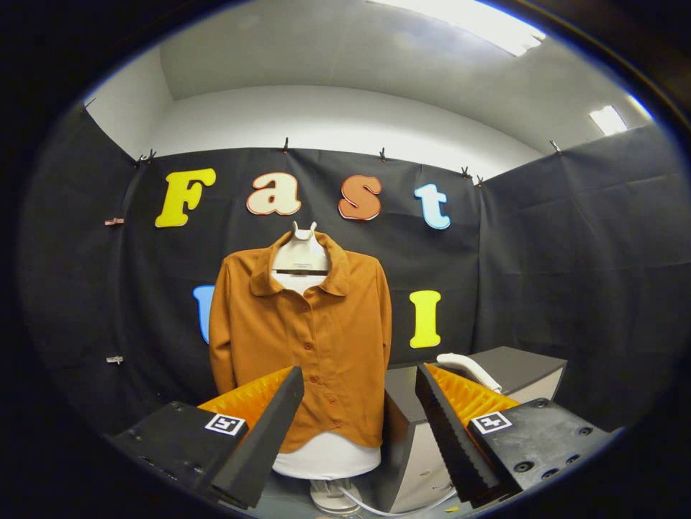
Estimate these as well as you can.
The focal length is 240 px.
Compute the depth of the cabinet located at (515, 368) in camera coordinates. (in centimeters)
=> Approximately 46.7 centimeters.
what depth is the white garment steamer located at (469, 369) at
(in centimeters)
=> Approximately 49.3 centimeters.
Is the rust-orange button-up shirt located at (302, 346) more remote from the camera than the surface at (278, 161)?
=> No.
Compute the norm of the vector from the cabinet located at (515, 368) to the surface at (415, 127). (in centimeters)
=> Approximately 229.4 centimeters.
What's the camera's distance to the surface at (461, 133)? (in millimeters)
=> Approximately 2035 millimeters.
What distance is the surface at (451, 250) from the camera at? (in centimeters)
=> Approximately 116.9 centimeters.
